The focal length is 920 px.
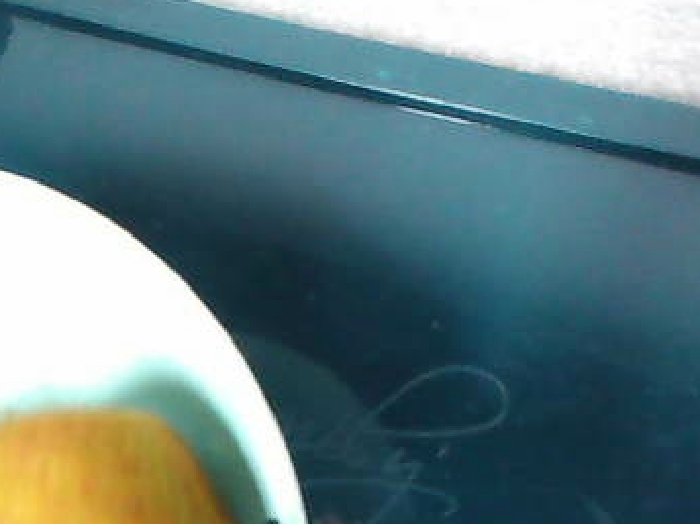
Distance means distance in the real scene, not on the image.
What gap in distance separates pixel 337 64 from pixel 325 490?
82mm

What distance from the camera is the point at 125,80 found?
0.630ft

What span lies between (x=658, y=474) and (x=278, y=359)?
6.9 centimetres

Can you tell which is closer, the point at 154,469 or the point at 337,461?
the point at 154,469

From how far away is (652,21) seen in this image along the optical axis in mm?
180

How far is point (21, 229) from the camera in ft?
0.400

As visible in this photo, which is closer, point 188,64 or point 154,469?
point 154,469

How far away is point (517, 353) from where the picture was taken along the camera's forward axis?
0.165 meters

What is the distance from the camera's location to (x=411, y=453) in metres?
0.163

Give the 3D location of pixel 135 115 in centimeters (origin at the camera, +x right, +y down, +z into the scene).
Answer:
(-4.4, -3.0, 19.0)

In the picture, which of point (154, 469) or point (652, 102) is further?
point (652, 102)

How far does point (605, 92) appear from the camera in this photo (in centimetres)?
17.3

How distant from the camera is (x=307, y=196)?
0.587ft

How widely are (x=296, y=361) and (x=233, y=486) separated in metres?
0.042

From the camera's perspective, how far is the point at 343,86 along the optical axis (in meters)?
0.182

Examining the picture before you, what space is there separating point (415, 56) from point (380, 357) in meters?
0.059

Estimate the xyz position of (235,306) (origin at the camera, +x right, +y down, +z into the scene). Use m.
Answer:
(-0.022, 0.009, 0.175)

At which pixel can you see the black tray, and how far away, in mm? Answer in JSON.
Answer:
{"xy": [609, 355], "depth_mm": 162}
